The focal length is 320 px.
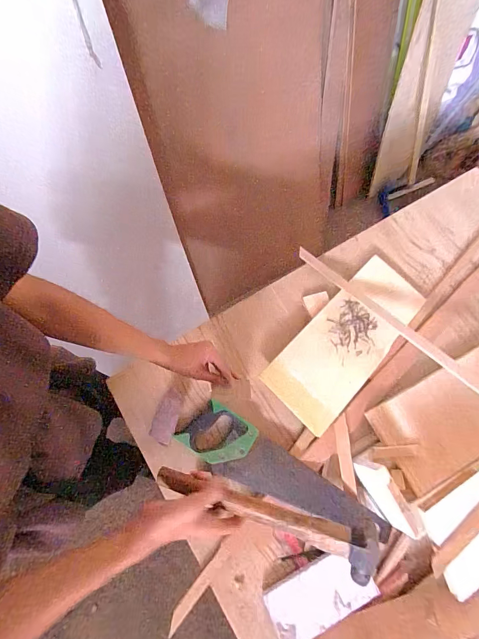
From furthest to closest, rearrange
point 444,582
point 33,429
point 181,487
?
point 444,582 → point 181,487 → point 33,429

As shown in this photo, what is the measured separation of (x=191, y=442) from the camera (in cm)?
64.9

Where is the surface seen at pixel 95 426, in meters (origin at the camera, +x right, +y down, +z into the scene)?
(-0.257, 0.190, 0.544)

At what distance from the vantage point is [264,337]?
29.24 inches

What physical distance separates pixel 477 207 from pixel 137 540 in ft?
3.514

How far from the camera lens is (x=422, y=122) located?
152.1 cm

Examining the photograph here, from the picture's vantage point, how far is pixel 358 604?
595 millimetres

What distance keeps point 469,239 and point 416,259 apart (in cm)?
15.9

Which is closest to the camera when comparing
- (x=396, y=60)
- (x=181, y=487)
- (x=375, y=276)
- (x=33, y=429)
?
(x=33, y=429)

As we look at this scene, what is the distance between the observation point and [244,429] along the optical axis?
0.665 metres

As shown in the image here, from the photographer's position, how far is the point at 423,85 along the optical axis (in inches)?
53.42

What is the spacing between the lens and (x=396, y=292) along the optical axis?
796 millimetres

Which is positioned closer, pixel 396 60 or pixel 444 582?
pixel 444 582

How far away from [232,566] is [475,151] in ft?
6.561

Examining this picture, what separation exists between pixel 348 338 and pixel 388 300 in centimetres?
14.2

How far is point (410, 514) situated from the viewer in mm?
570

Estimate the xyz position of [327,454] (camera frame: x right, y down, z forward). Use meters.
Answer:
(0.180, 0.285, 0.690)

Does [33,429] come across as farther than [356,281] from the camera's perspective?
No

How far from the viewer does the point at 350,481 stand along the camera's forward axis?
669 millimetres

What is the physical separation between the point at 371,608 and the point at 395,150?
5.887 feet

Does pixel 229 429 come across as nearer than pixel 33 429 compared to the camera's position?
No

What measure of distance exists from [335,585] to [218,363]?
45.5 cm

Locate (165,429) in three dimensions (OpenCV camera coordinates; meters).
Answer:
(-0.156, 0.228, 0.649)
